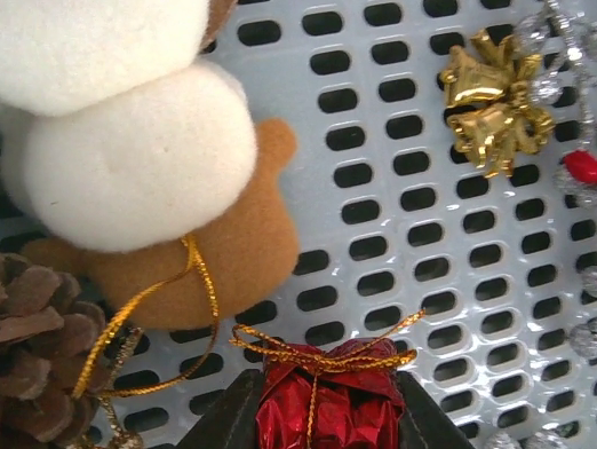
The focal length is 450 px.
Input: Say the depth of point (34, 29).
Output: Around 0.081 metres
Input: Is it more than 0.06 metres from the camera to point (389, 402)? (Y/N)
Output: Y
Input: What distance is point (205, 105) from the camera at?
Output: Around 0.095 metres
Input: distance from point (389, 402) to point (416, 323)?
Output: Around 0.043 metres
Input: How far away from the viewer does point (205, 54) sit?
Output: Around 0.110 metres
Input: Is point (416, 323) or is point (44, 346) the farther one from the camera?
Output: Point (416, 323)
